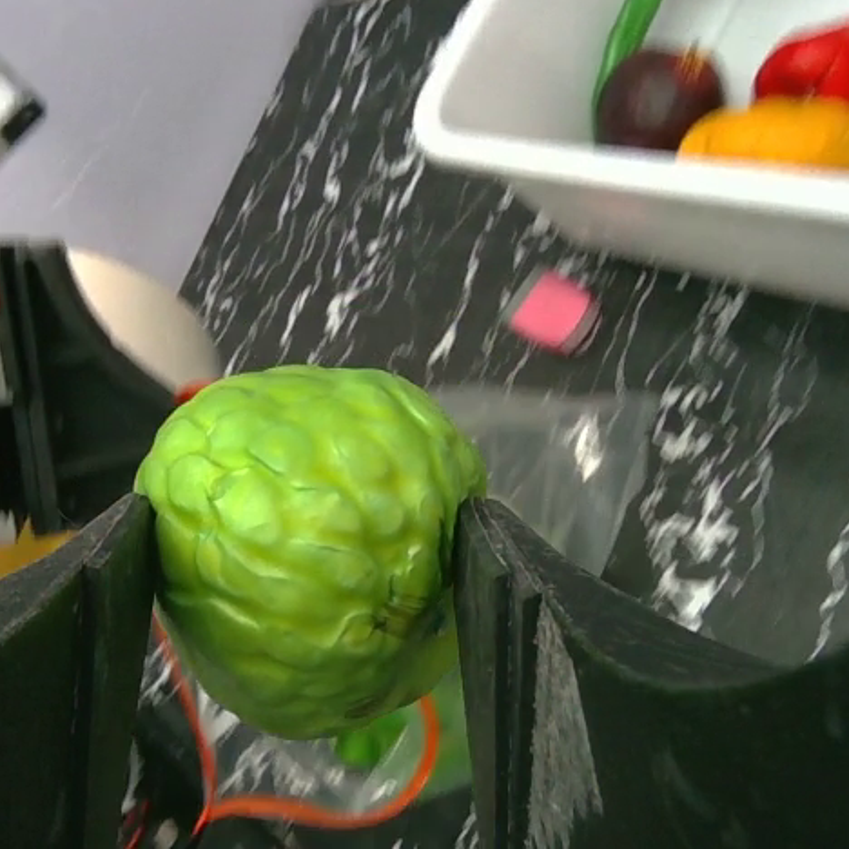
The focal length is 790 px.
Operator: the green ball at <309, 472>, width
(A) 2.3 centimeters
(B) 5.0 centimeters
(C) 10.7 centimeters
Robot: B
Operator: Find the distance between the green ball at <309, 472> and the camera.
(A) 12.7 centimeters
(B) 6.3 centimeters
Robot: A
